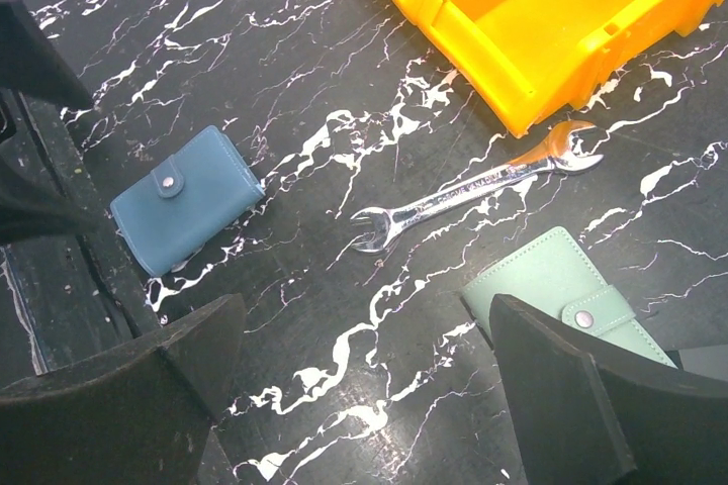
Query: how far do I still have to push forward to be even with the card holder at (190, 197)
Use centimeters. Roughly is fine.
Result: 16 cm.
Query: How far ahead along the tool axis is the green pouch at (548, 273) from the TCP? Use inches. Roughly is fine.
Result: Looks like 3 in.
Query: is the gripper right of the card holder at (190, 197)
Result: yes
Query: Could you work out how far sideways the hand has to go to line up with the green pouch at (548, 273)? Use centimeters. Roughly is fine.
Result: From here, 11 cm to the right.
